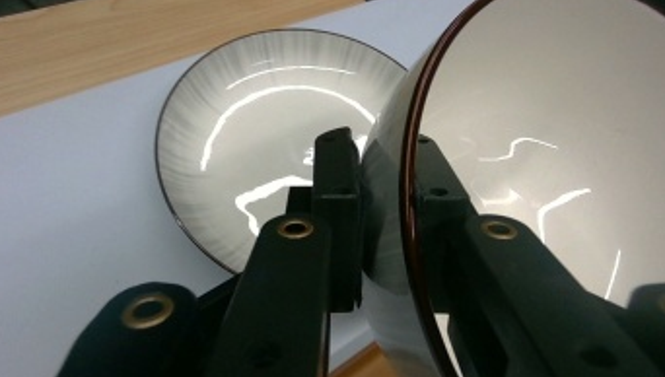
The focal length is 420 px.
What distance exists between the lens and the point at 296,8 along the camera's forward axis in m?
0.371

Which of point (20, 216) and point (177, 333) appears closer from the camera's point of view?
point (177, 333)

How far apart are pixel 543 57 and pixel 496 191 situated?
5.3 cm

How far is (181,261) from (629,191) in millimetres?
218

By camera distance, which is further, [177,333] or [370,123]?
[370,123]

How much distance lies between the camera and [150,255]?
0.234 metres

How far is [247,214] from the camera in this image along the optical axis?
250 mm

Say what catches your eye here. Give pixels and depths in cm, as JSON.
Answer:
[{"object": "plate", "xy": [251, 119], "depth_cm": 27.8}]

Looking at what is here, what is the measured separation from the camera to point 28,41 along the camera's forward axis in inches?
11.88

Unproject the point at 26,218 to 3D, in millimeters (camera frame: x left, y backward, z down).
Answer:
(165, -230, 16)

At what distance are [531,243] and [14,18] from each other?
1.242 feet

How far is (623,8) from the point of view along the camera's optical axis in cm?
13.6

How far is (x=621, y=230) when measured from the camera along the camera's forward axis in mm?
164

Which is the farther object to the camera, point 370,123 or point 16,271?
point 370,123

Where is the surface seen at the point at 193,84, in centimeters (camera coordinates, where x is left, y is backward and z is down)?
(8.5, -25.9, -6.3)

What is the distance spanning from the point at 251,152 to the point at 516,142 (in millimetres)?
162

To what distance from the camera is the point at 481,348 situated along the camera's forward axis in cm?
6.9

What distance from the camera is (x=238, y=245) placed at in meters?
0.234
